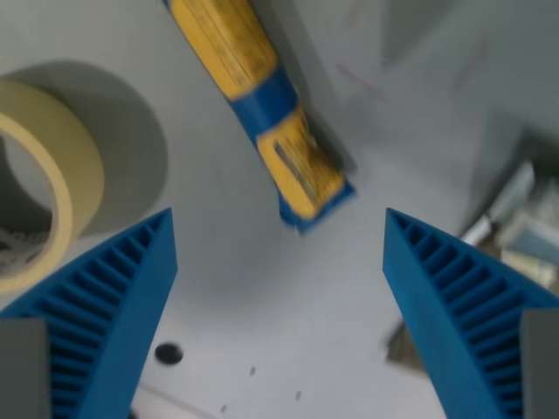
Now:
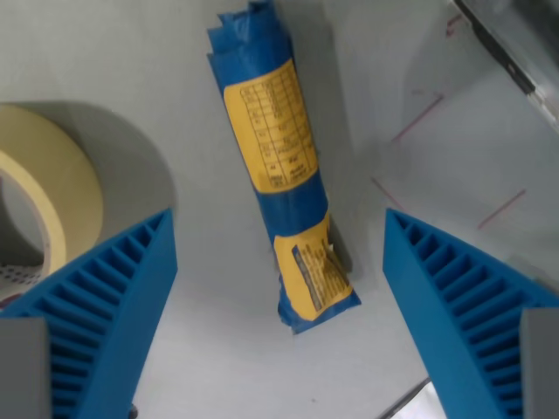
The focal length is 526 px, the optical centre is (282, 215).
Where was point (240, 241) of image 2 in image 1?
[232, 161]
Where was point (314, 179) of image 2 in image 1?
[277, 74]
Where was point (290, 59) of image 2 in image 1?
out of view
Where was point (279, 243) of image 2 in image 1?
[261, 142]
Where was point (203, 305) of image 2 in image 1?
[216, 232]
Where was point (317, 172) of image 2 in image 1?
[280, 67]
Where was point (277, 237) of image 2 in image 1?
[257, 137]
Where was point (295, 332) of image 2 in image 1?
[300, 233]
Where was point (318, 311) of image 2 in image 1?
[314, 204]
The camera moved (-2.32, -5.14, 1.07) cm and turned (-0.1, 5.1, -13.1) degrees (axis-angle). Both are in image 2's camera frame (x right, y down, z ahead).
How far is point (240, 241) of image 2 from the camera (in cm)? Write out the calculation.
In image 1: (232, 161)
Lens distortion: small
With the camera's turn undone = (232, 161) rotated by (0.1, -5.1, 13.1) degrees = (199, 144)
Disparity in y = 144 - 241 = -97 px
Pixels from centre = 144 - 215 = -71 px
Depth = (focal length × move down - pixels from centre × move ahead) / disparity = (526 × (-5.14) - (-71) × 1.07) / (-97) = (-2703.64 - (-75.97)) / (-97) = -2627.67 / (-97) = 27.1 cm
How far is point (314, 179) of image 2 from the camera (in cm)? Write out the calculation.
In image 1: (277, 74)
Lens distortion: small
With the camera's turn undone = (277, 74) rotated by (0.1, -5.1, 13.1) degrees = (263, 70)
Disparity in y = 70 - 179 = -109 px
Pixels from centre = 70 - 215 = -145 px
Depth = (focal length × move down - pixels from centre × move ahead) / disparity = (526 × (-5.14) - (-145) × 1.07) / (-109) = (-2703.64 - (-155.15)) / (-109) = -2548.49 / (-109) = 23.4 cm
